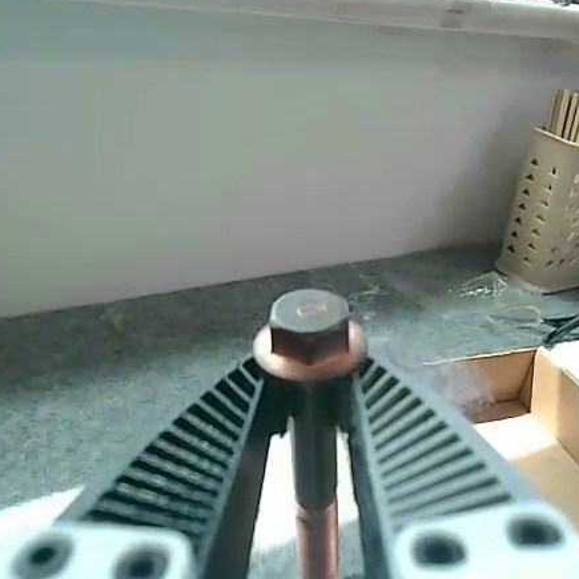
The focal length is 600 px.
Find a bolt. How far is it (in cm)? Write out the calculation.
Location: (308, 320)
Edges: (269, 326), (348, 326)
Apparent size = 348 − 269 = 79 px
Real size ≈ 1.5 cm
Depth = focal length × real size / apparent size = 600 × 1.5 / 79 = 11.4 cm
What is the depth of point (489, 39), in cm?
58.0
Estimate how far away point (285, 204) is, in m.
0.554
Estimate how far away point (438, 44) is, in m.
0.555
